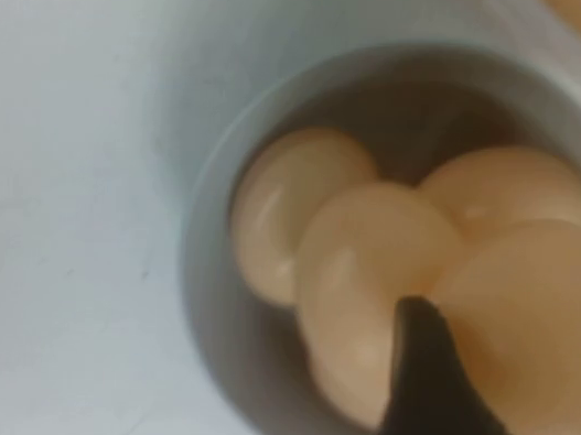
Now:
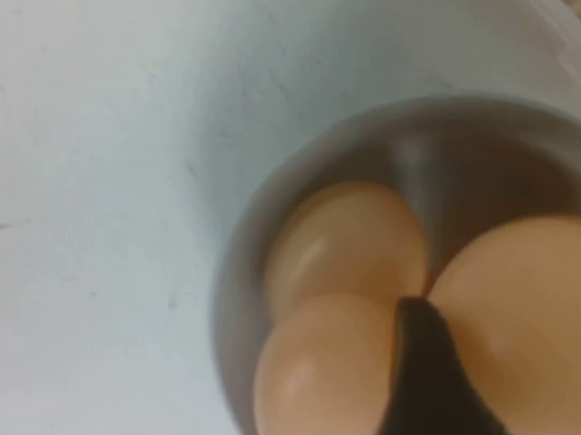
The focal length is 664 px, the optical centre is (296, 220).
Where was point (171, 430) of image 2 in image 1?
[162, 396]
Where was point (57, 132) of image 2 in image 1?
[25, 123]
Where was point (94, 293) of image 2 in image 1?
[75, 274]
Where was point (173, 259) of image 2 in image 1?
[148, 234]
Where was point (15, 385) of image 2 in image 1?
[8, 371]
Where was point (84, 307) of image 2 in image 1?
[67, 289]
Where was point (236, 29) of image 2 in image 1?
[187, 8]
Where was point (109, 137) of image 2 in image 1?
[76, 122]
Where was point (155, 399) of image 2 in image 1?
[144, 369]
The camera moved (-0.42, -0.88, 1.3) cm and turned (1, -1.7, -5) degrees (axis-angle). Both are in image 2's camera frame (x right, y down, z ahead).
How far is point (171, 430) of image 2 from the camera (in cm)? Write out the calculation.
Same point in image 1: (162, 396)
Lens distortion: small
Corrected for the turn = (162, 396) rotated by (-1, 1.7, 5) degrees = (167, 396)
Disparity in y = 396 − 430 = -34 px
Pixels from centre = 396 − 220 = 176 px
Depth = (focal length × move down − pixels from centre × move ahead) / disparity = (664 × (-0.88) − 176 × 1.3) / (-34) = (-584.32 − 228.8) / (-34) = -813.12 / (-34) = 23.9 cm
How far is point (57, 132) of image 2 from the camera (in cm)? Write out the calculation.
Same point in image 1: (25, 123)
Lens distortion: small
Corrected for the turn = (25, 123) rotated by (-1, 1.7, 5) degrees = (57, 114)
Disparity in y = 114 − 132 = -18 px
Pixels from centre = 114 − 220 = -106 px
Depth = (focal length × move down − pixels from centre × move ahead) / disparity = (664 × (-0.88) − (-106) × 1.3) / (-18) = (-584.32 − (-137.8)) / (-18) = -446.52 / (-18) = 24.8 cm
